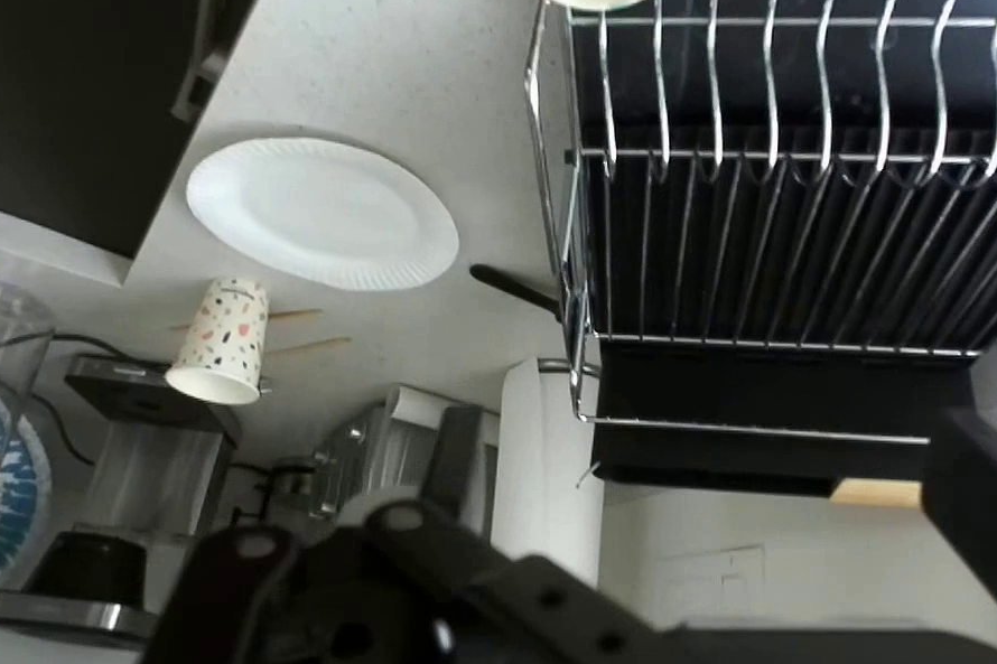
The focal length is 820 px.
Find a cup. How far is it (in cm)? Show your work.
Pixel: (214, 368)
Opposite edges: (210, 402), (224, 278)
Span in the image = sqrt((224 - 210)^2 + (402 - 278)^2) = 125 px
Real span ≈ 12.7 cm
Depth = focal length * real span / span in the image = 820 * 12.7 / 125 = 83.3 cm
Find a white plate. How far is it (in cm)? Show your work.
Pixel: (304, 200)
Opposite edges: (194, 170), (456, 252)
Span in the image = sqrt((456 - 194)^2 + (252 - 170)^2) = 275 px
Real span ≈ 22.1 cm
Depth = focal length * real span / span in the image = 820 * 22.1 / 275 = 65.9 cm
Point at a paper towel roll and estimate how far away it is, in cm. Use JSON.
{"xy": [543, 506], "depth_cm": 87.4}
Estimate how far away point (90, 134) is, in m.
1.078
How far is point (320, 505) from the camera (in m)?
1.164
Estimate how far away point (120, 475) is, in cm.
118.1
